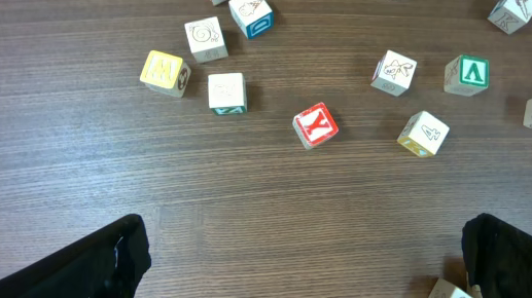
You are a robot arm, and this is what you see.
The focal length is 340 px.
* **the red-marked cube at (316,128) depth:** 11.4 inches
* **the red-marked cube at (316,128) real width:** 1.3 inches
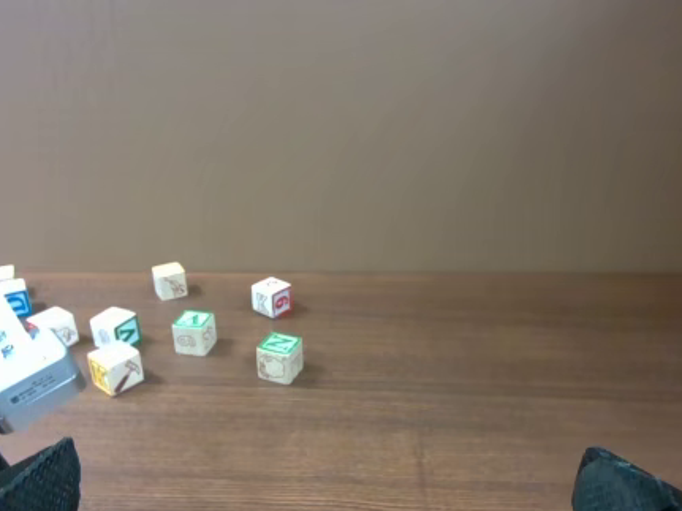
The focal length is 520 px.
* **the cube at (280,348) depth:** 16.7 inches
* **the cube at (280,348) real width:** 1.5 inches
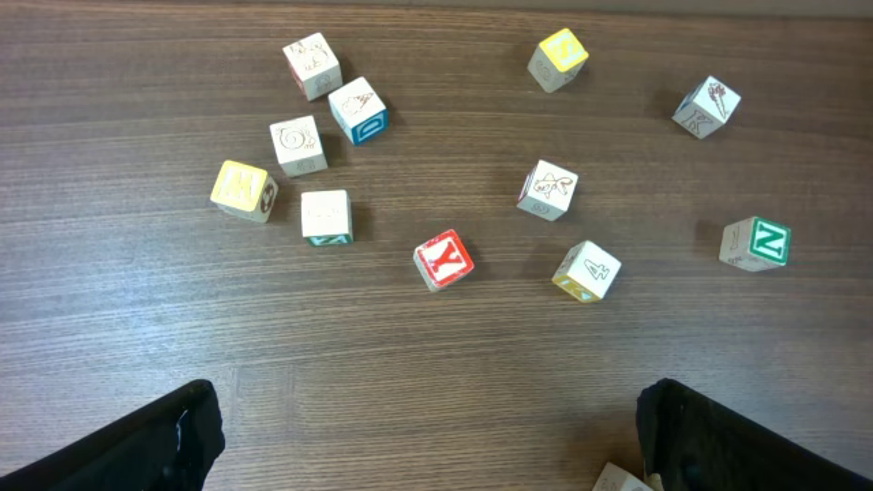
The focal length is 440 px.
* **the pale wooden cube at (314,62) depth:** 12.4 inches
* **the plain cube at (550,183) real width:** 1.3 inches
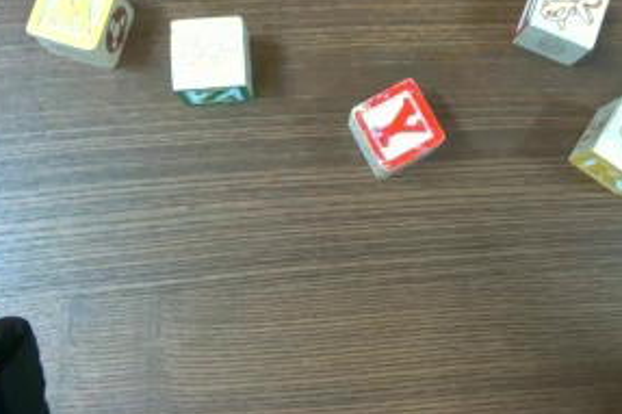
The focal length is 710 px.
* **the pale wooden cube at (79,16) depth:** 11.4 inches
